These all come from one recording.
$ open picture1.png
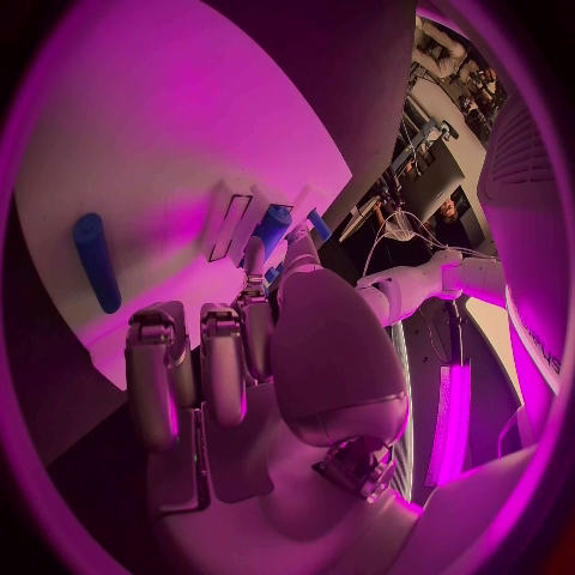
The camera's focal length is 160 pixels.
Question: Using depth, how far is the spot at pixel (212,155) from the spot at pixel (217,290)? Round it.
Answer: 16 centimetres

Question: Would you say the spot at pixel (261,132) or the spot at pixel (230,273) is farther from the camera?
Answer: The spot at pixel (230,273)

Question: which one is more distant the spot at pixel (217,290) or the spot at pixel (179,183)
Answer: The spot at pixel (217,290)

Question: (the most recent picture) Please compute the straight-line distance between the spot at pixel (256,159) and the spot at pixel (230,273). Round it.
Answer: 13 centimetres

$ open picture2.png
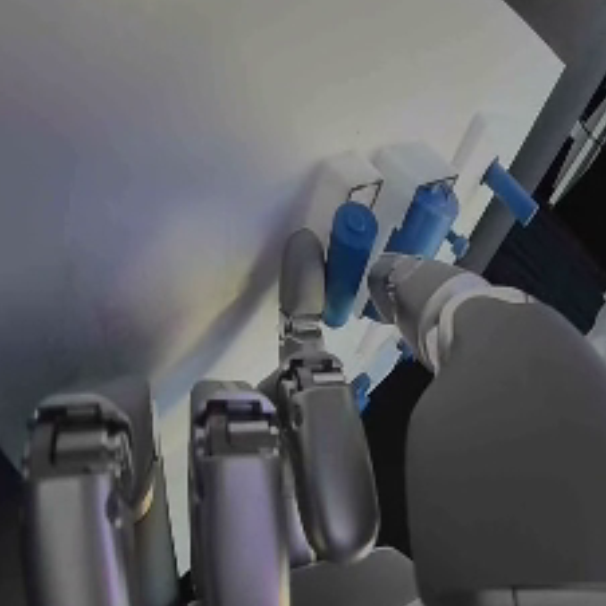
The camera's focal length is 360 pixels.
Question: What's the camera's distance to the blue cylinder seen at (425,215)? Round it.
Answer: 13 centimetres

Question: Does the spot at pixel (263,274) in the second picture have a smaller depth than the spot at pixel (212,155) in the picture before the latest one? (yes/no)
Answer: No

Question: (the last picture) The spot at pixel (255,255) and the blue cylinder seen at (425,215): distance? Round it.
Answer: 7 centimetres

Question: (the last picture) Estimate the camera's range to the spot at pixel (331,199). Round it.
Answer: 12 centimetres

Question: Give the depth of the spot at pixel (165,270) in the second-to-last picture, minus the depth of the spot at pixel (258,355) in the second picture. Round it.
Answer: -6 centimetres

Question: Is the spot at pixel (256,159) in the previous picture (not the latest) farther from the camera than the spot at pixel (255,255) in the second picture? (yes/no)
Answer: No

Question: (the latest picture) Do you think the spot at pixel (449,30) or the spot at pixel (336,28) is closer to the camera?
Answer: The spot at pixel (336,28)

